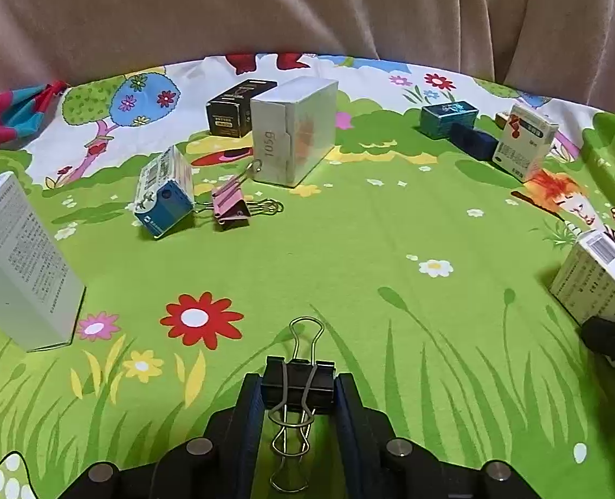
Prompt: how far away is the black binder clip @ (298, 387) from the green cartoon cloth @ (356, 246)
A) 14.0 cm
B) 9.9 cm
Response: B) 9.9 cm

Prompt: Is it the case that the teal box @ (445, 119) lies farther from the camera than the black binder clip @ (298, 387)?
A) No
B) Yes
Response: B) Yes

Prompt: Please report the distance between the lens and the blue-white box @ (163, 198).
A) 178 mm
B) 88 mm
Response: A) 178 mm

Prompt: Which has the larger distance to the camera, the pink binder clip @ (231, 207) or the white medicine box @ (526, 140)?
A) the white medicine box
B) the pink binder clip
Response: A) the white medicine box

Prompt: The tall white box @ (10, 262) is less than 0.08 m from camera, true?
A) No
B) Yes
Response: A) No

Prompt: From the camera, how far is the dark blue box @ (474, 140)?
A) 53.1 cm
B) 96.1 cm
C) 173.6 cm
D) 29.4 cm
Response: D) 29.4 cm

